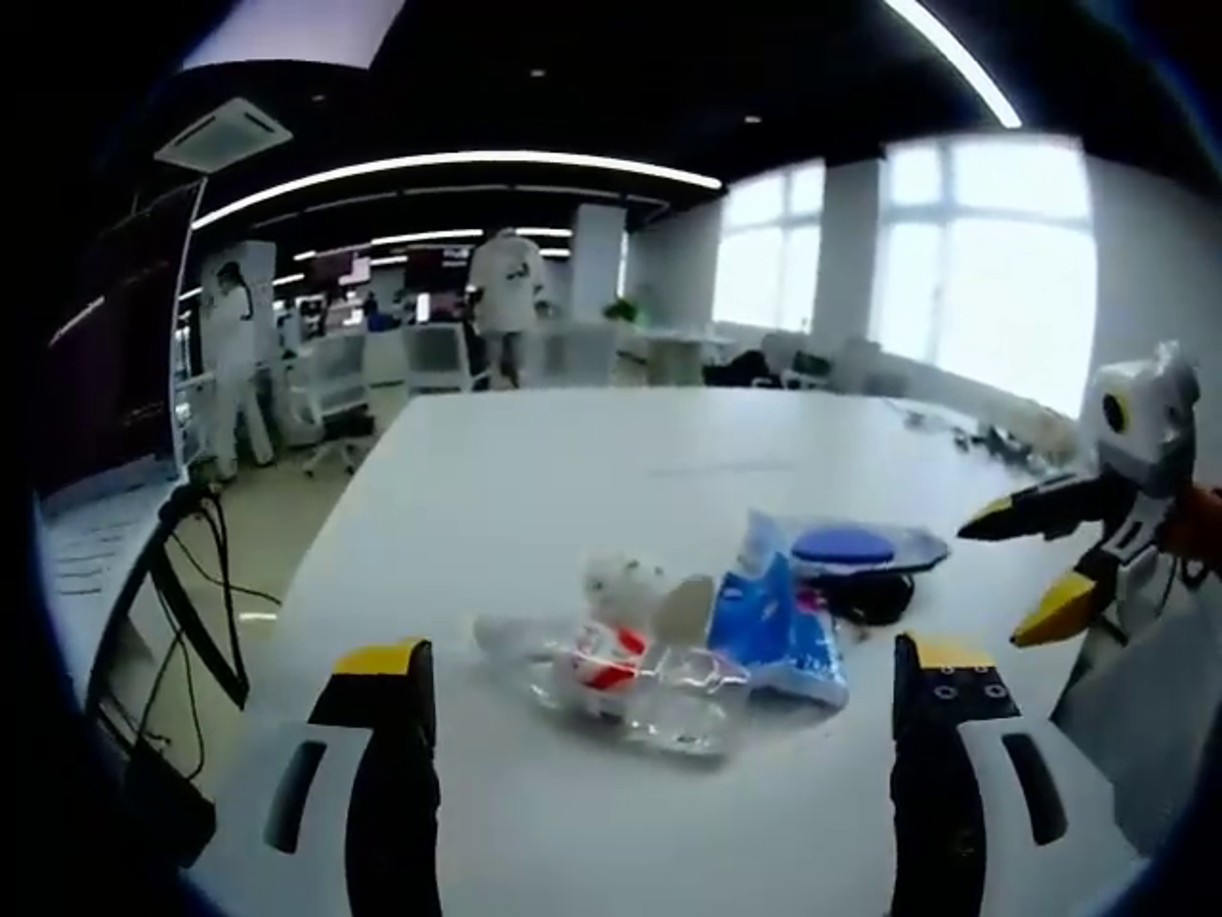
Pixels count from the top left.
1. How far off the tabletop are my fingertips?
roughly 14.2 cm
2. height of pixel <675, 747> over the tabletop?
roughly 0.0 cm
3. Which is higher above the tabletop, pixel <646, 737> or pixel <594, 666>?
pixel <594, 666>
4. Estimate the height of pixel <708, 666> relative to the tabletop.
roughly 5.0 cm
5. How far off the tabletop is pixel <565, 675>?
roughly 4.6 cm
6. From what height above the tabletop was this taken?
roughly 23.7 cm
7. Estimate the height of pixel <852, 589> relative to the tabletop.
roughly 2.1 cm
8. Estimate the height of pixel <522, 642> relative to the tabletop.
roughly 3.8 cm
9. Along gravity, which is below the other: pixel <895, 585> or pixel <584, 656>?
pixel <895, 585>
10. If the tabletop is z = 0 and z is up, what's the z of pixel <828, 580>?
roughly 2.5 cm
